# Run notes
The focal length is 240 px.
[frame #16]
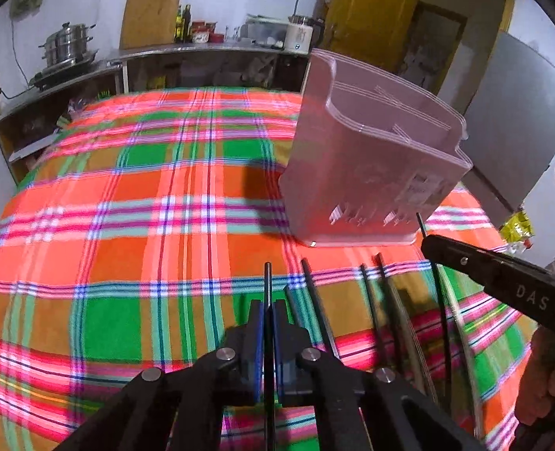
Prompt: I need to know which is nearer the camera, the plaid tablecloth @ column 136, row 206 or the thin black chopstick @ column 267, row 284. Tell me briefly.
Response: Closer: the thin black chopstick

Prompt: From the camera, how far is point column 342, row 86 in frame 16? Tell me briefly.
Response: 147 mm.

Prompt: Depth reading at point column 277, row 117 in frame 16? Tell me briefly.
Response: Maybe 338 mm.

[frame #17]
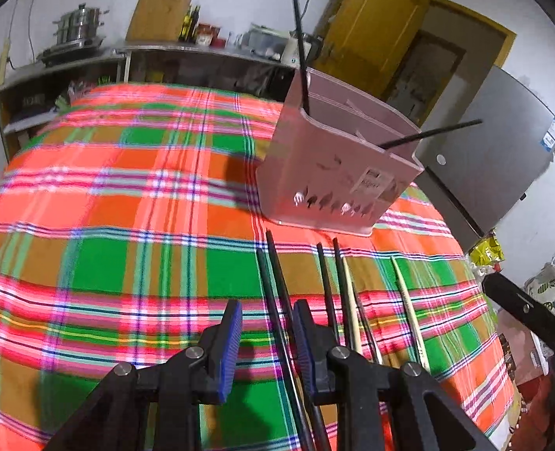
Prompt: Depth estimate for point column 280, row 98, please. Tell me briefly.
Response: Estimated at 1547 mm.

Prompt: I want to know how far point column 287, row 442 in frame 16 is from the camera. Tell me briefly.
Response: Its depth is about 99 mm.

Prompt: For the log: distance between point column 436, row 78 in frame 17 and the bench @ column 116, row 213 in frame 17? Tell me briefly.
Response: Approximately 4006 mm.

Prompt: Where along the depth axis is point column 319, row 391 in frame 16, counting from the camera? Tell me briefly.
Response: I'd say 60 mm.

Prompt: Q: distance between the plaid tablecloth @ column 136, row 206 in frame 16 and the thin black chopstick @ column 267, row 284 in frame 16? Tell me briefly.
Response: I'd say 140 mm.

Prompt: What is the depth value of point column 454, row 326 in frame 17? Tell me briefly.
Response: It's roughly 235 mm from the lens.

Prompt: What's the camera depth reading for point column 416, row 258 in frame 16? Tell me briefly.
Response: Approximately 219 mm.

